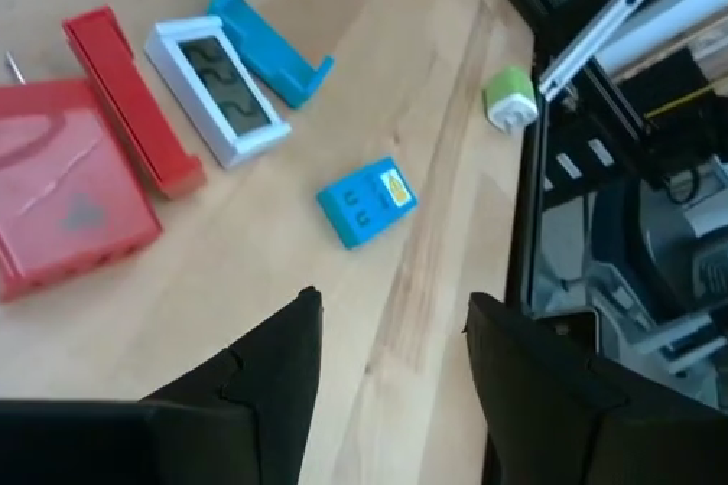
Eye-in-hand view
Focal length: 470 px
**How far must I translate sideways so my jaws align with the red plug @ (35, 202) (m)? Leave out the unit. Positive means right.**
-0.096

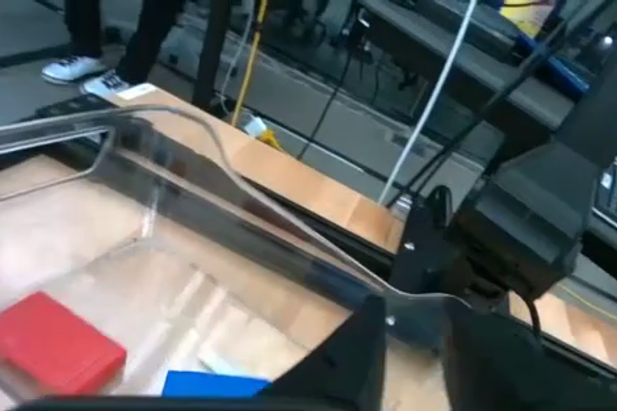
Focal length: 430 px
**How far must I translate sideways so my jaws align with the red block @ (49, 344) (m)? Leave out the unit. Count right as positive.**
-0.182

